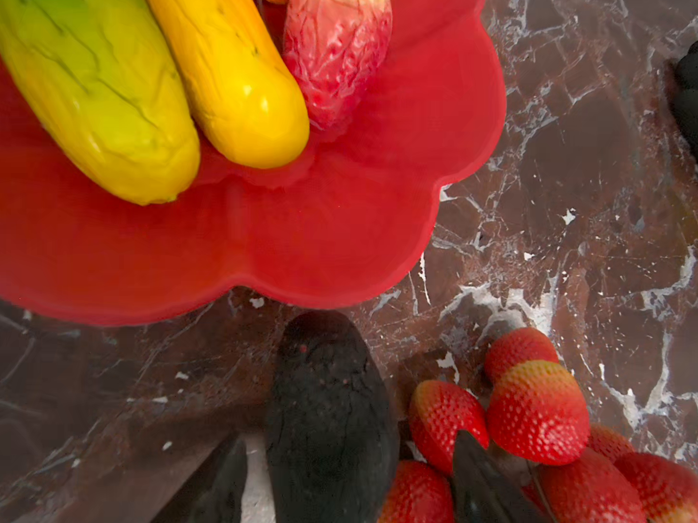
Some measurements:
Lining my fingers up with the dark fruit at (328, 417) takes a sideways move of six millimetres to the left.
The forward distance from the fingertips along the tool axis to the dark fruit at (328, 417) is seventeen millimetres.
